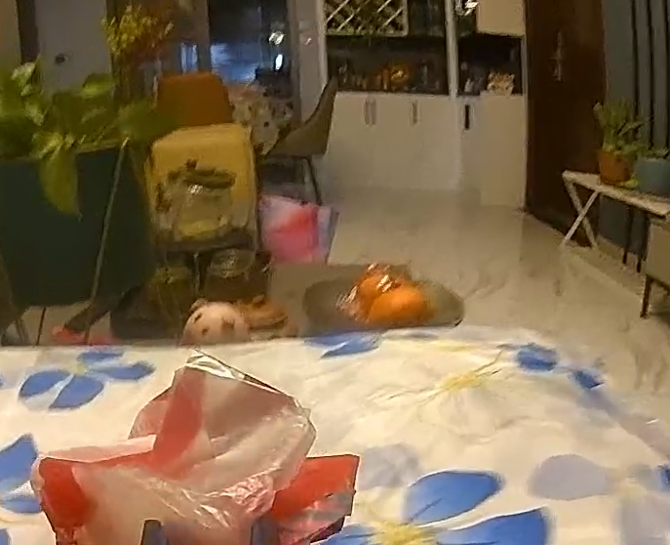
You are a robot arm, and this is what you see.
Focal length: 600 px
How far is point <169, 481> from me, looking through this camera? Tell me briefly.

Close to 0.13 m.

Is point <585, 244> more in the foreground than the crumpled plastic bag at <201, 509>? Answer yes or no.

No

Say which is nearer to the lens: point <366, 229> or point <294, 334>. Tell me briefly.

Point <294, 334>.

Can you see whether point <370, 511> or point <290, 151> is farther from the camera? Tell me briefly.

point <290, 151>

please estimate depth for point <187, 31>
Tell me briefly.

Maybe 4.66 m.

